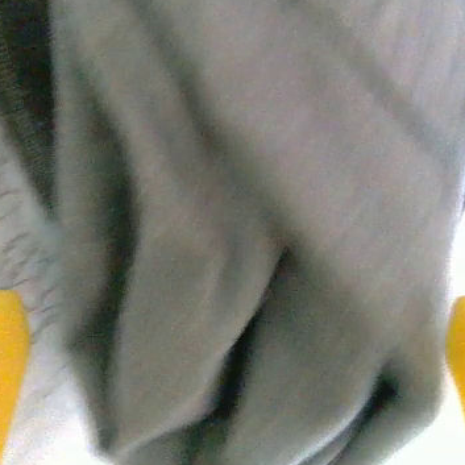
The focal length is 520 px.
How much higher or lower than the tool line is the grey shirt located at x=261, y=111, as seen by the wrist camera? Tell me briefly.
Target offset 3 cm up.

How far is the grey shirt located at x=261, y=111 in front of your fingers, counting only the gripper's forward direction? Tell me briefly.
2 cm forward.

